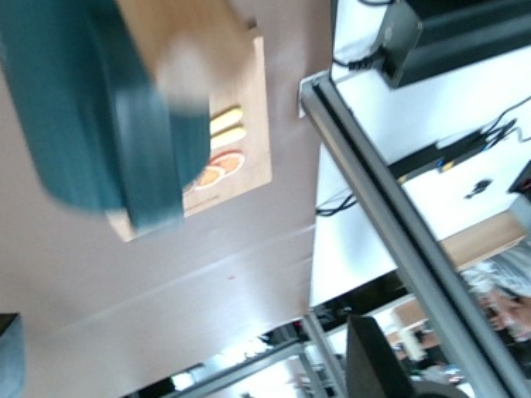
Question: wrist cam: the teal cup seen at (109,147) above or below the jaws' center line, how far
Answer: 6.2 centimetres up.

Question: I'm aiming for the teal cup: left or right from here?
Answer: Left.

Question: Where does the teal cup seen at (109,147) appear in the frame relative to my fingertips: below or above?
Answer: Above.

